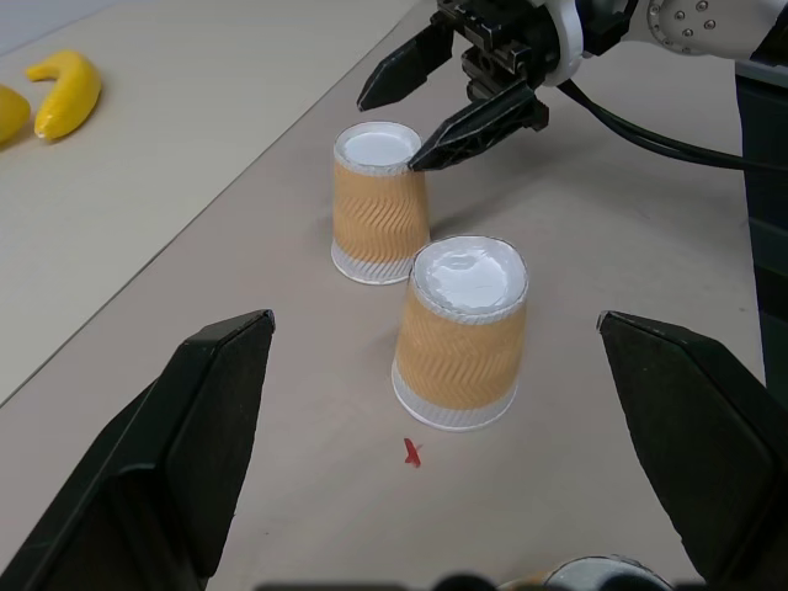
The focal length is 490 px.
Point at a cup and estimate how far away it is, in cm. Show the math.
Location: (382, 218)
Opposite edges: (380, 122), (380, 283)
Size in the image = 283 - 122 = 161 px
Actual size ≈ 10.0 cm
Distance = focal length × actual size / size in the image = 490 × 10.0 / 161 = 30.4 cm
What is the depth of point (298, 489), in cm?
23.2
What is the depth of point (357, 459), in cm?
24.1
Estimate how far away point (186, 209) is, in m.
0.375
